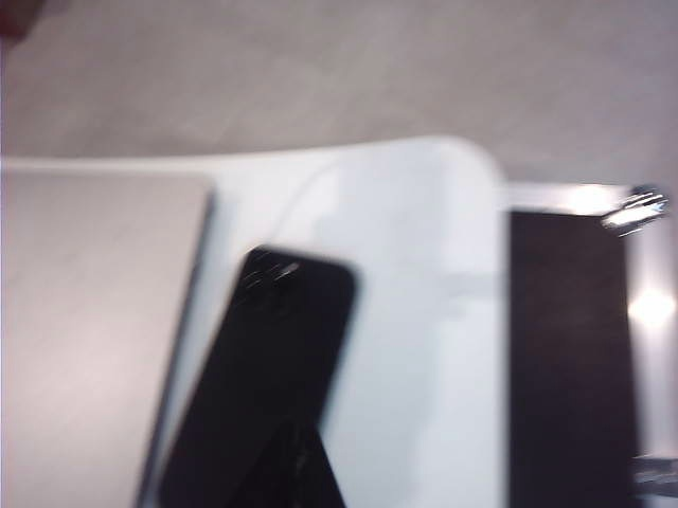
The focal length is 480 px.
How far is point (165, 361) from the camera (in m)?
0.28
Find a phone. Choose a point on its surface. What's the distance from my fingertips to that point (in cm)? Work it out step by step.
Where the fingertips would meet: pixel (300, 439), depth ≈ 9.6 cm
Phone: pixel (271, 360), depth ≈ 28.4 cm
Forward = object depth - fingertip depth = 28.4 - 9.6 = 18.8 cm
Right of the fingertips ≈ -3.4 cm
Down from the fingertips ≈ 2.6 cm
Distance = √(forward² + right² + down²) = √(18.8² + (-3.4)² + 2.6²) = 19.3 cm
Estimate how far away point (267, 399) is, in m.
0.28
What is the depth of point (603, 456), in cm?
26.2
